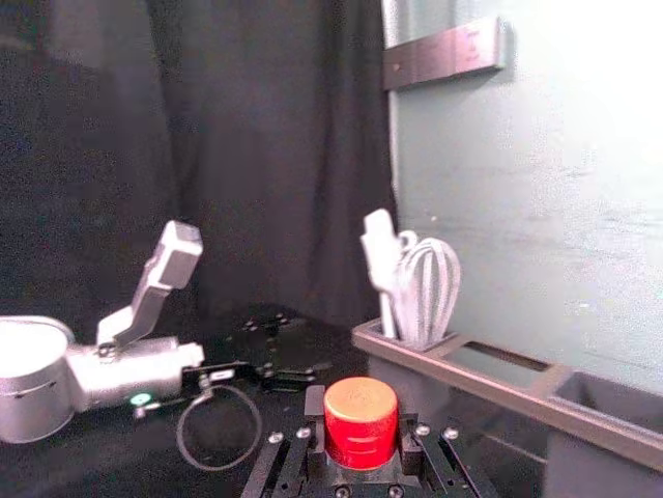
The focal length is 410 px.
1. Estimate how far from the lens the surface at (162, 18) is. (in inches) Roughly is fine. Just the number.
28
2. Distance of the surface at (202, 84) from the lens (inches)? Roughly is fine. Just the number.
30
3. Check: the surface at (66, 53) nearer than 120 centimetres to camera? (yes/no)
yes
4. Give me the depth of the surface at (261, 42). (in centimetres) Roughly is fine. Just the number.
80
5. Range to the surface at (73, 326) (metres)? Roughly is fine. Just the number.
0.73
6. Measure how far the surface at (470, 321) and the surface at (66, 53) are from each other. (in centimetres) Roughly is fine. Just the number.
91
